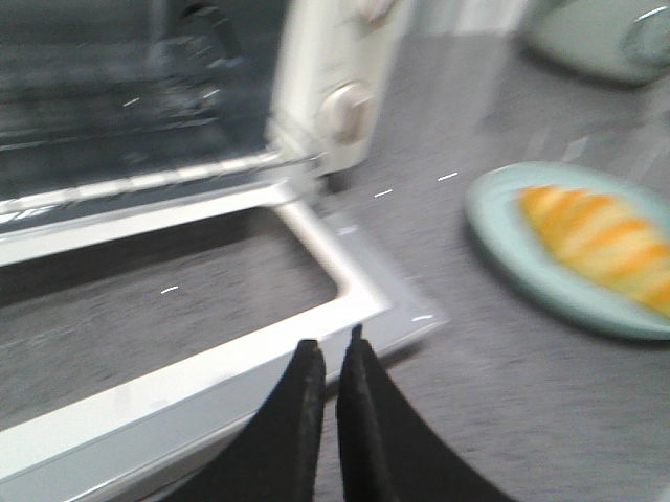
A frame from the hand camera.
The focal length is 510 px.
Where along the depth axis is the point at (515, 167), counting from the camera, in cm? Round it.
45 centimeters
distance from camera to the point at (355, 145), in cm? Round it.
38 centimeters
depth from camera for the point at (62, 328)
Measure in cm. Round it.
27 centimeters
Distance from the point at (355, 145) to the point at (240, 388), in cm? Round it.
21 centimeters
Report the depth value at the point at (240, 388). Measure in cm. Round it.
22 centimeters
